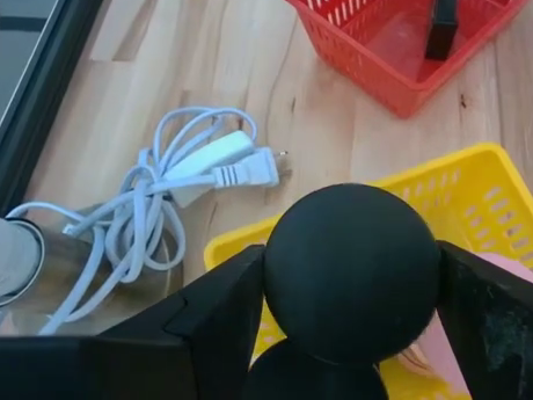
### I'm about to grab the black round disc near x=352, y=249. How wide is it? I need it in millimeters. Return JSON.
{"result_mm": 43}

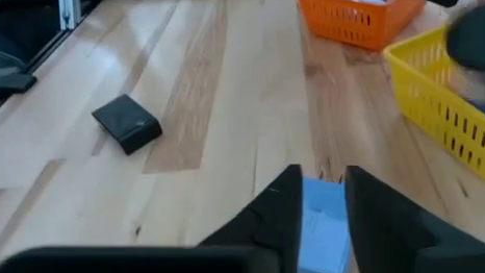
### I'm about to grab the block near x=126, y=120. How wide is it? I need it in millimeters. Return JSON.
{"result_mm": 34}

